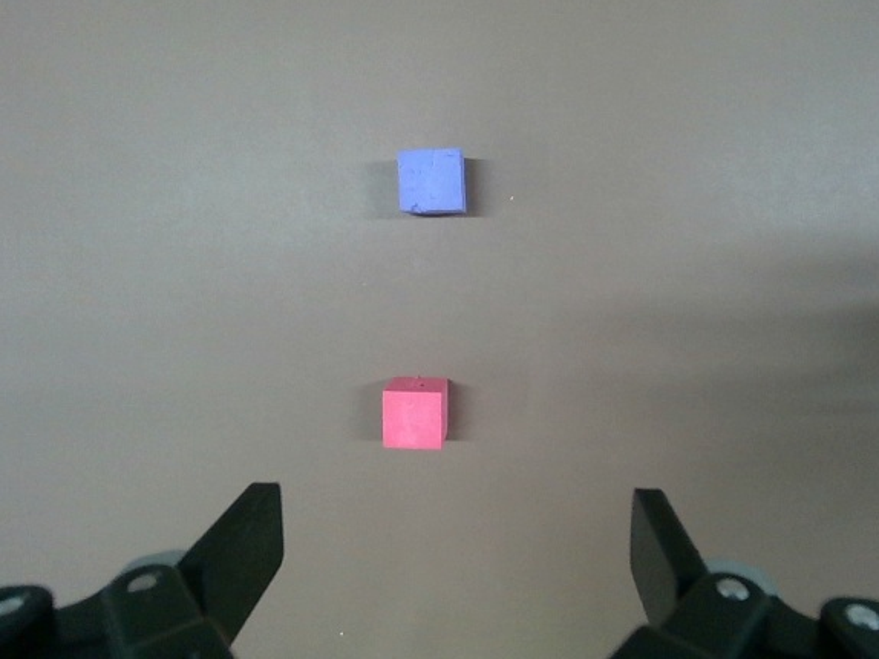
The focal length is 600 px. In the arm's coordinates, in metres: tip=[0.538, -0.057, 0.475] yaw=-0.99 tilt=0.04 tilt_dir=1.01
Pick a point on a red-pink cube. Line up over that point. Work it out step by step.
Red-pink cube: pixel (414, 414)
Going straight down, the gripper lands at: (494, 333)
Offset right in the picture: about -0.080 m
Offset up in the picture: about -0.075 m
Picture right, in the arm's axes = (cos(yaw), sin(yaw)) = (cos(-0.99), sin(-0.99)) = (0.549, -0.836)
Picture up, in the arm's axes = (-sin(yaw), cos(yaw)) = (0.836, 0.549)
Move = offset right * picture right + offset up * picture up = -0.080 * (0.549, -0.836) + (-0.075) * (0.836, 0.549) = (-0.107, 0.026) m
Goal = tip + move = (0.538, -0.057) + (-0.107, 0.026) = (0.431, -0.031) m
Length of the move = sqrt((-0.107)^2 + 0.026^2) = 0.110 m
Lined up before the move (within 0.02 m)? 0.110 >= 0.02, so no
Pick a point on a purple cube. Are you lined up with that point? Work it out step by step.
Purple cube: pixel (431, 181)
Going straight down, the gripper lands at: (494, 333)
Offset right in the picture: about -0.057 m
Offset up in the picture: about 0.154 m
Picture right, in the arm's axes = (cos(yaw), sin(yaw)) = (cos(-0.99), sin(-0.99)) = (0.549, -0.836)
Picture up, in the arm's axes = (-sin(yaw), cos(yaw)) = (0.836, 0.549)
Move = offset right * picture right + offset up * picture up = -0.057 * (0.549, -0.836) + 0.154 * (0.836, 0.549) = (0.097, 0.132) m
Goal = tip + move = (0.538, -0.057) + (0.097, 0.132) = (0.635, 0.075) m
Length of the move = sqrt(0.097^2 + 0.132^2) = 0.164 m
Lined up (within 0.02 m)? 0.164 >= 0.02, so no
